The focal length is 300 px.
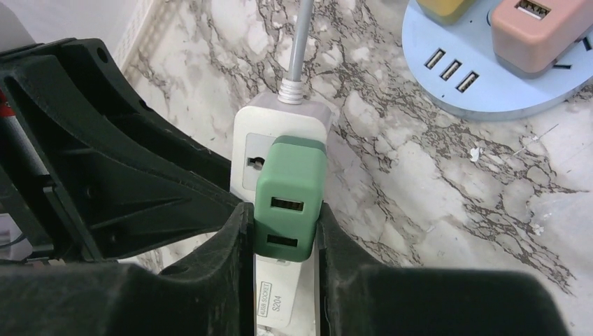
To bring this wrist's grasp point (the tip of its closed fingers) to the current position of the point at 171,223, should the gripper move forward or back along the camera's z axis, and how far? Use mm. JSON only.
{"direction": "forward", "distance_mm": 21}

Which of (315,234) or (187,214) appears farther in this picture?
(187,214)

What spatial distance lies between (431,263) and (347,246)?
0.147 m

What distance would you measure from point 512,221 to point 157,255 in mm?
363

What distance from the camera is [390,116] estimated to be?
22.5 cm

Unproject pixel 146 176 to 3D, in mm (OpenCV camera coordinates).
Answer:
(-76, 3, 151)

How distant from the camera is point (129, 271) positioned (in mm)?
34

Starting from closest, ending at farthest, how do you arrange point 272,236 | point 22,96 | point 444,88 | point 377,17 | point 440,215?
point 272,236 < point 22,96 < point 444,88 < point 440,215 < point 377,17

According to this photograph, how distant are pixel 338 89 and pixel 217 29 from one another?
0.538ft

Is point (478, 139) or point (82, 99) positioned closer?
point (82, 99)

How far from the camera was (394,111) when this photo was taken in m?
0.223

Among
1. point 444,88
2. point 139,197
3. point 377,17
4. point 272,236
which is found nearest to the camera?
point 272,236

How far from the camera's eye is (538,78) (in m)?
0.156

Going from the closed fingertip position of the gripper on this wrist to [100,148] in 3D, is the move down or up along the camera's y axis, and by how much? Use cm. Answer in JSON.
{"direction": "up", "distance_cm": 2.8}

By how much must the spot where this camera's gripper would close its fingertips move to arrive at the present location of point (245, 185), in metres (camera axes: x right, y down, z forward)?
(-0.024, -0.010, 0.018)

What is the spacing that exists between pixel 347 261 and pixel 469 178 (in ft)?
0.511

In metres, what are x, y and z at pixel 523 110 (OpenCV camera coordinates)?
(0.123, -0.033, 0.164)

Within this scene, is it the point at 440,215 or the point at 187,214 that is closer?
the point at 187,214

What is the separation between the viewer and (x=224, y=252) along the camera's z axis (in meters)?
0.087

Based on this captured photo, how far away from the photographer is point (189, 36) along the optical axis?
1.139 feet

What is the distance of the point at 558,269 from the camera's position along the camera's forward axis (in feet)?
0.566

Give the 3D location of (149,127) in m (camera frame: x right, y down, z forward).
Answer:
(-0.079, -0.023, 0.162)

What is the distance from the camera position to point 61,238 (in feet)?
0.479

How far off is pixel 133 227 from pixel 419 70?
0.629 feet

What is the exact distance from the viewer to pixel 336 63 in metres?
0.249

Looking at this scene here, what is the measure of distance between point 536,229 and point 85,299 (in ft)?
0.724

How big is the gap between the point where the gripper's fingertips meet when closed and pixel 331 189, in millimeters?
105
